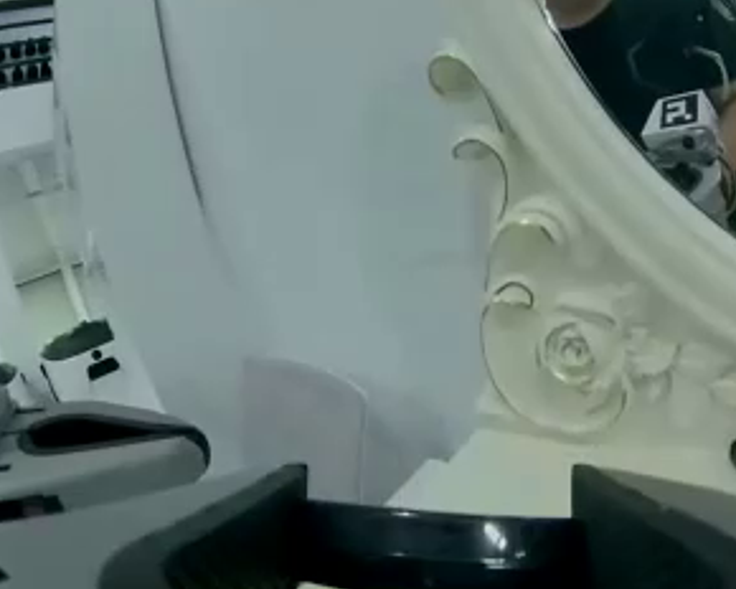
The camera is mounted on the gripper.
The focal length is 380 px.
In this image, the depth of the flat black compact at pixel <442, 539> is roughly 0.077 meters.
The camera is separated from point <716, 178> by 0.166 meters.
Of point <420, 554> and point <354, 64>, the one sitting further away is point <354, 64>.
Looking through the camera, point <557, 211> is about 0.222 meters away.
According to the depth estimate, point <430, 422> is 0.518 meters from the camera.
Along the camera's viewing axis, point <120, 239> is 0.746 meters out.
